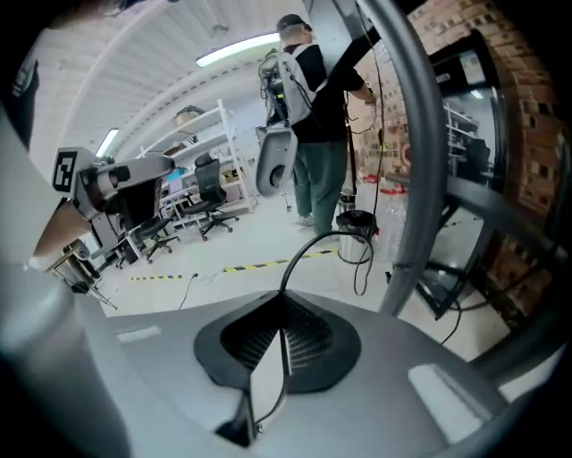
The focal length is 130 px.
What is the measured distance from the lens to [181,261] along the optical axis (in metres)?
1.23

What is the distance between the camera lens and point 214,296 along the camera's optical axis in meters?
0.77

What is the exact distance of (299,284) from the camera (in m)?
0.74

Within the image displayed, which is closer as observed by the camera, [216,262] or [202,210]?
[216,262]

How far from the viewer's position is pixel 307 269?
2.757ft

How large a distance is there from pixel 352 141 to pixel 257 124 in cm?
270.9

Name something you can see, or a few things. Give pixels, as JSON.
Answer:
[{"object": "cable", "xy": [294, 258]}]

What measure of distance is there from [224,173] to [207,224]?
0.98 metres

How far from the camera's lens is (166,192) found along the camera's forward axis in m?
2.13

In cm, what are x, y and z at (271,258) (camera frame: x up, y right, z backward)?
(-24.9, -10.2, -102.5)

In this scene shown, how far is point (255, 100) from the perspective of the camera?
2.52 m

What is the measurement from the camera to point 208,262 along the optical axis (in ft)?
3.70

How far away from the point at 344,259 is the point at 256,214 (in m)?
1.49

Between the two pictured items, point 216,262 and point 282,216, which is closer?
point 216,262

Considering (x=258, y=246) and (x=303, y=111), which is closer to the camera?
(x=303, y=111)

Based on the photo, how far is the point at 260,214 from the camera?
1.99 metres

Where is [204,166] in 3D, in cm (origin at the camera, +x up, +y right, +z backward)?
(86.2, -117.1, -171.8)

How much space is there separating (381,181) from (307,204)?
62.6 centimetres
